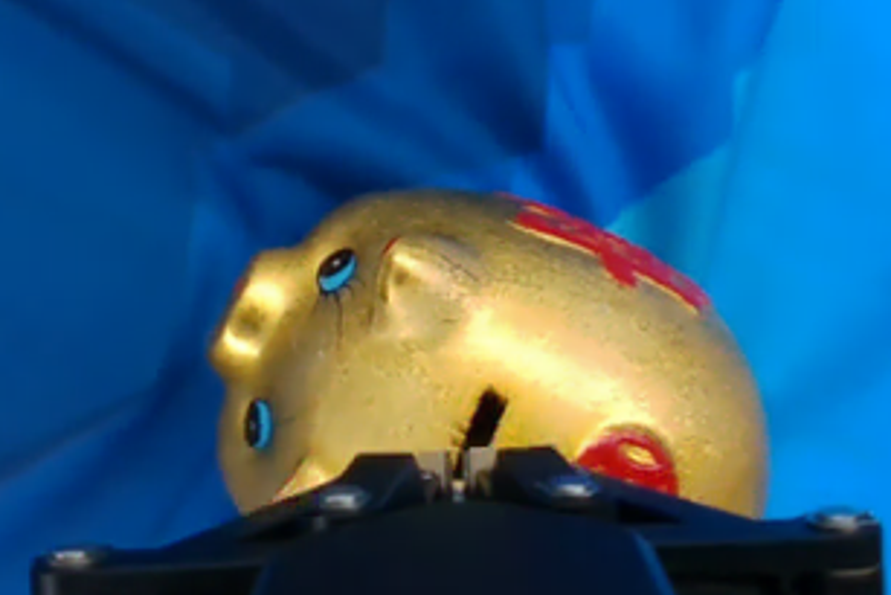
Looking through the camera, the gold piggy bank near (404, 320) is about 33 cm away.
